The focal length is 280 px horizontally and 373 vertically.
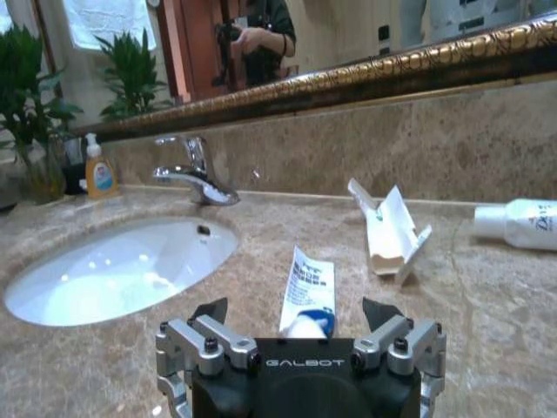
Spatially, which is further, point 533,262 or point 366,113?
point 366,113

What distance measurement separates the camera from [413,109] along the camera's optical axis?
0.441 meters

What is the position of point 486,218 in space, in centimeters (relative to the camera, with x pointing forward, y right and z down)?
(31.5, 23.0, 0.3)

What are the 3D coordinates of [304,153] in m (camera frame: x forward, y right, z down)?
(0.573, 0.046, -0.093)

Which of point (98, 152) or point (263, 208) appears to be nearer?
point (263, 208)

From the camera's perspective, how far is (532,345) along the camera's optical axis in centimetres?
20.2

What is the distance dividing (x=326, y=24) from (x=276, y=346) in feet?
9.264

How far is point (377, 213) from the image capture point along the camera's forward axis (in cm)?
37.4

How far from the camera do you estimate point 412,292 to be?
27.2cm

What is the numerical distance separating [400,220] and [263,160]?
36.8 cm

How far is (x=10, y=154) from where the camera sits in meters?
0.944

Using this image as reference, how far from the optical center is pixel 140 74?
1.157m

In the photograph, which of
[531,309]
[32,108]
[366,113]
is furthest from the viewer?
[32,108]

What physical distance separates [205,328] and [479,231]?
0.321 meters

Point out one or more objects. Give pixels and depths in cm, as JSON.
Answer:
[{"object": "white-and-blue tube", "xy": [308, 299], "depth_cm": 27.2}]

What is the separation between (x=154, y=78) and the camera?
3.893 feet

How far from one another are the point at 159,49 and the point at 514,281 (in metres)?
1.786

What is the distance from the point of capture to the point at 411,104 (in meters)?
0.442
